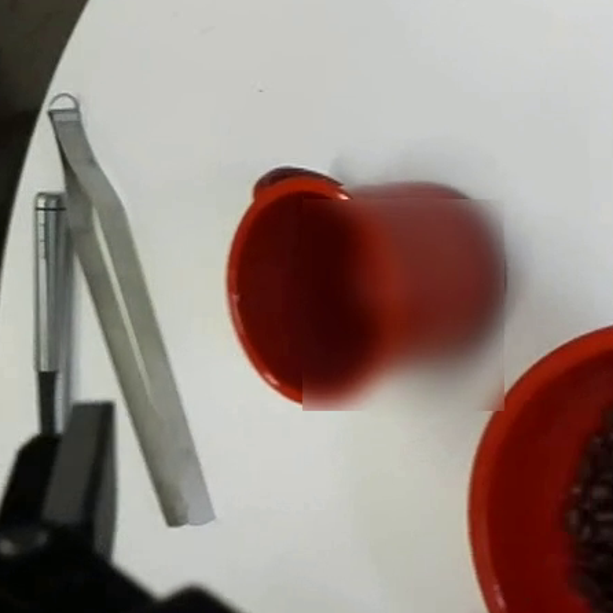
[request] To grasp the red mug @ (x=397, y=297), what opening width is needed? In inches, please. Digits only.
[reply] 3.3
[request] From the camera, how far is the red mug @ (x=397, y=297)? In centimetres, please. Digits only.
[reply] 38.3
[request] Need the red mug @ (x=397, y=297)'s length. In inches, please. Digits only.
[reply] 4.6
